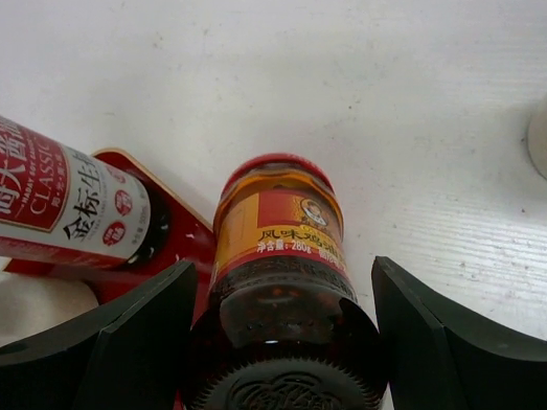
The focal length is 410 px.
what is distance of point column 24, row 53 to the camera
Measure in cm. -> ~38.8 cm.
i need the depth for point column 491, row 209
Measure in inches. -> ~8.7 in.
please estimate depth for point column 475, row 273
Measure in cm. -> ~21.6 cm.
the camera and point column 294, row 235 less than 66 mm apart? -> No.
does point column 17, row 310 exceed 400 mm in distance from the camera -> No.
